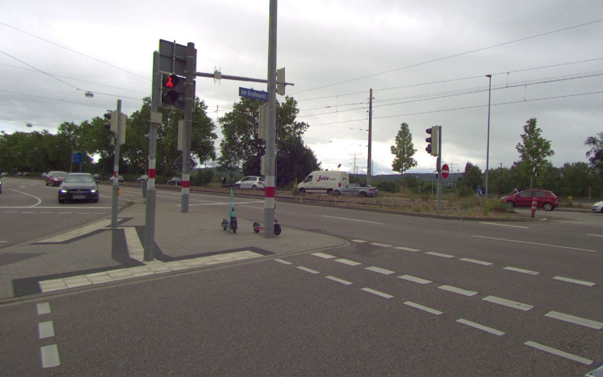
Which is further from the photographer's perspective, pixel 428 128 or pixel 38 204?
pixel 38 204

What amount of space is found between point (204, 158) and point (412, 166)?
4047 cm

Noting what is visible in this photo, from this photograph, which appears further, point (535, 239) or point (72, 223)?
point (72, 223)

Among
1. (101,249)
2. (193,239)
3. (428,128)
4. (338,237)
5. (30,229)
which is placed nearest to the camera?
(101,249)

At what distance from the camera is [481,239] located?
1022 centimetres

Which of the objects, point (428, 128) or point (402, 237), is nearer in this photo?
point (402, 237)

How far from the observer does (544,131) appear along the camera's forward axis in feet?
127

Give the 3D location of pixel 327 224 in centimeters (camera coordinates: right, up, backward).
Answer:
(77, -106, -1247)

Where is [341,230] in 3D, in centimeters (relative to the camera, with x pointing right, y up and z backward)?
(111, -111, -1141)

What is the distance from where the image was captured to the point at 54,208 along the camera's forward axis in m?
16.9

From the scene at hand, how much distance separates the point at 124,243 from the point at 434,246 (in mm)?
6802

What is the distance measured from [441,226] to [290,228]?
4.75 metres

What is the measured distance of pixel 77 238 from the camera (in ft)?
30.5

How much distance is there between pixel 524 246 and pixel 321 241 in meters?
4.46

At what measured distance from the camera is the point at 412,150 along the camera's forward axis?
45.2 metres

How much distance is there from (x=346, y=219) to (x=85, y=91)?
3014cm

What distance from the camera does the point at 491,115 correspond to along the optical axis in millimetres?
40737

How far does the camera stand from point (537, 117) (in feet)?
129

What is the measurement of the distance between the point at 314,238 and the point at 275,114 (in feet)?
160

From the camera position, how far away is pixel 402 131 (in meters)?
46.1

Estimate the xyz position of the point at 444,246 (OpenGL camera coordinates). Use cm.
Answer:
(307, -119, -893)

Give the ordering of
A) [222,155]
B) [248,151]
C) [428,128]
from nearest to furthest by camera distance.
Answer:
[428,128] → [248,151] → [222,155]

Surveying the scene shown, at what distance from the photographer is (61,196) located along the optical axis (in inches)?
734
